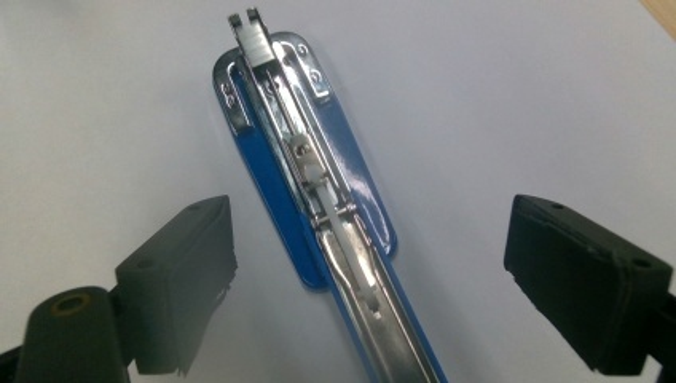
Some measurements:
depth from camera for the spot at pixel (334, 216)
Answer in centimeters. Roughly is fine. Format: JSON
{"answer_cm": 14}
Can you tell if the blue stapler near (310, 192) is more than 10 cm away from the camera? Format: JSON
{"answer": true}
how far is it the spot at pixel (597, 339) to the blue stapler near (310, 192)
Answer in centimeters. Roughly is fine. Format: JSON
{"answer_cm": 10}
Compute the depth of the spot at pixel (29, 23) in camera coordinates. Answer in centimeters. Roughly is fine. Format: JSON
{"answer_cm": 21}
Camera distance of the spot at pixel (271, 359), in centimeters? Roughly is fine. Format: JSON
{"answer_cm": 15}
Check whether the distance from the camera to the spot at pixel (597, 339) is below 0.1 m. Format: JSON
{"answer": true}
